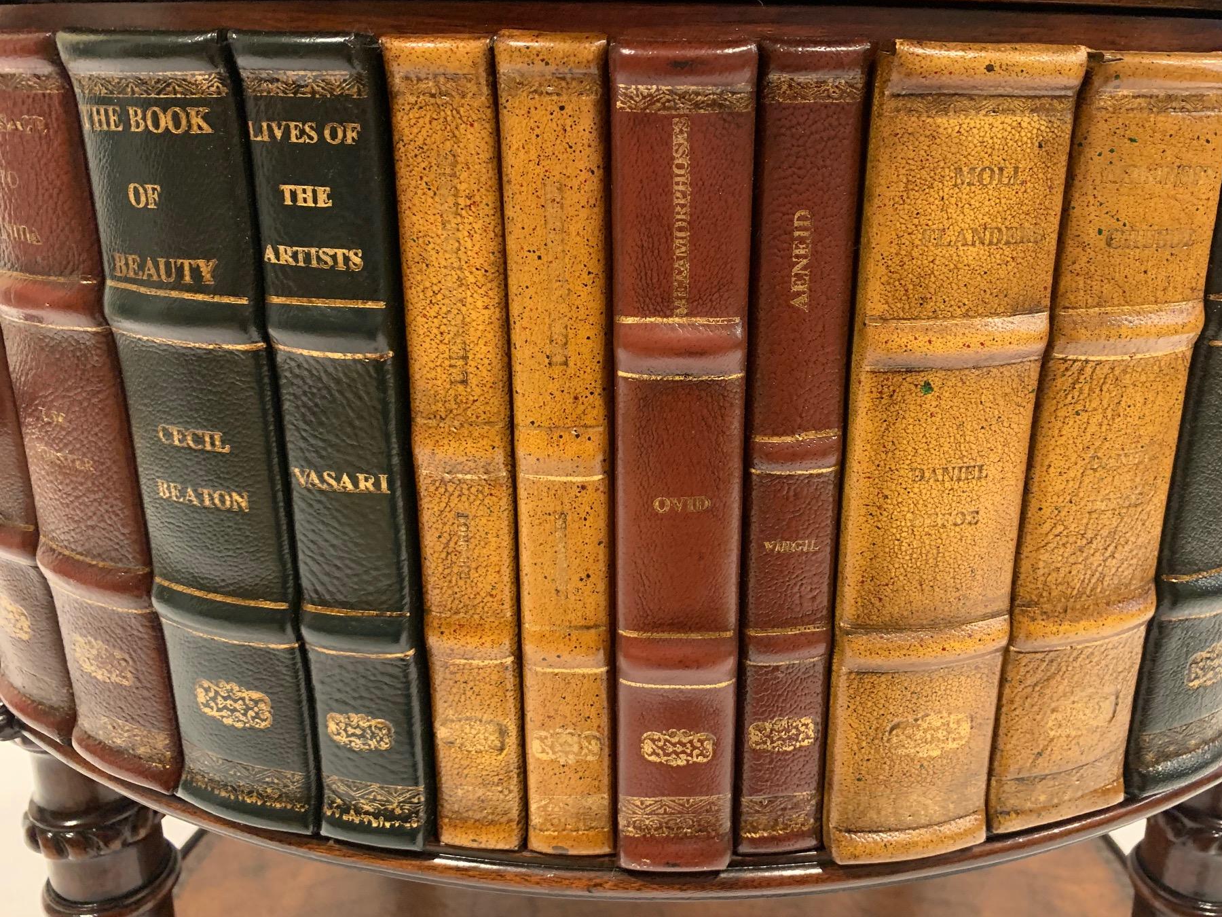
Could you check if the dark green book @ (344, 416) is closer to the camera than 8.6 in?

No

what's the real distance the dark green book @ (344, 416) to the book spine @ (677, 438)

3.3 in

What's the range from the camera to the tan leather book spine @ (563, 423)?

14.4 in

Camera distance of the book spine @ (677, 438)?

14.2 in

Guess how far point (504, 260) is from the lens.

14.1 in

